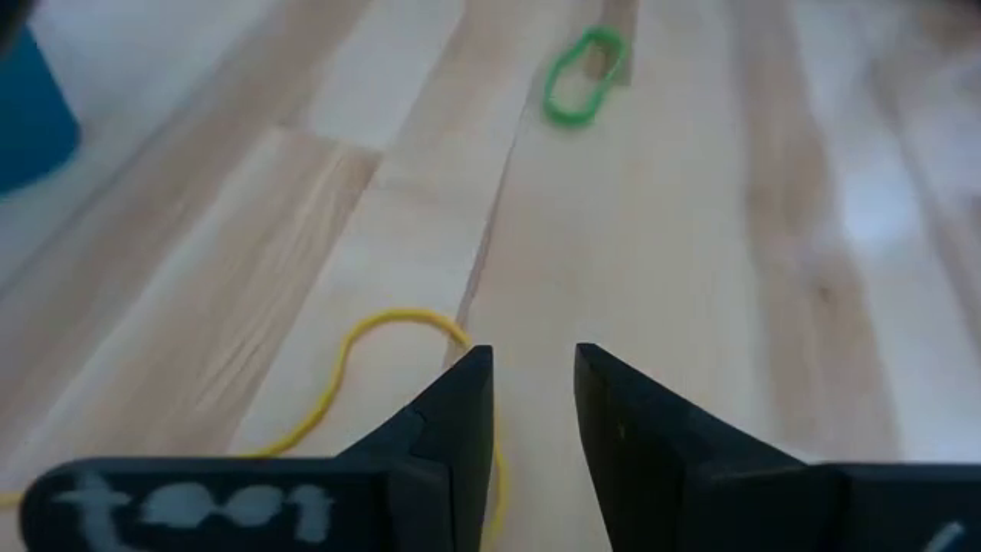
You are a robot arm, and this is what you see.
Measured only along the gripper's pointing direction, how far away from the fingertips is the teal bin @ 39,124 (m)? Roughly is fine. Approximately 0.06m.
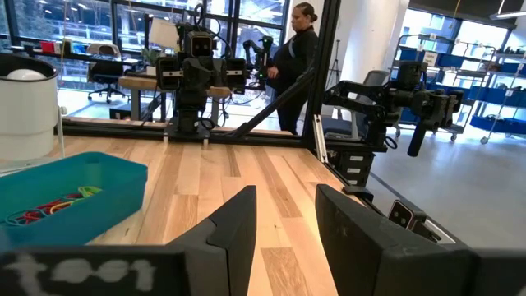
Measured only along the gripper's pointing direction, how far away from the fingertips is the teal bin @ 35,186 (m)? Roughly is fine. Approximately 0.24m.
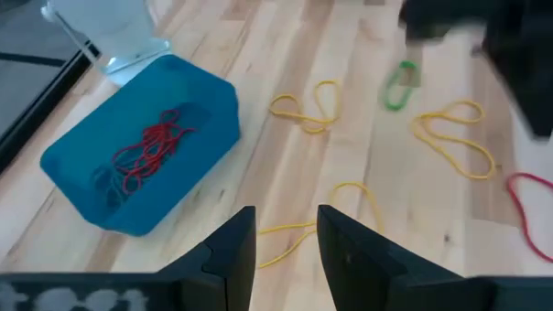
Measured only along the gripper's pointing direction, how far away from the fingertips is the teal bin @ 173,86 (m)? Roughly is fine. Approximately 0.29m.
